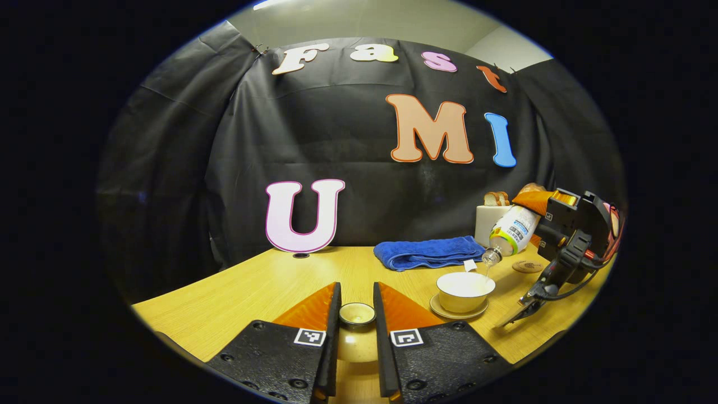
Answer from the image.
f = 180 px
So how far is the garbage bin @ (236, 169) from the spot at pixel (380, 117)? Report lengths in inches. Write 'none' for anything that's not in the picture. none
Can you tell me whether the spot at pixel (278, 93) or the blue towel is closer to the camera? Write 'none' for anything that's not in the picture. the blue towel
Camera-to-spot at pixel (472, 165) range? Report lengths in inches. 23.4 in
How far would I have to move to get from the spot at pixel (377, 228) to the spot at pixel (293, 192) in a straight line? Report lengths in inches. 13.1 in
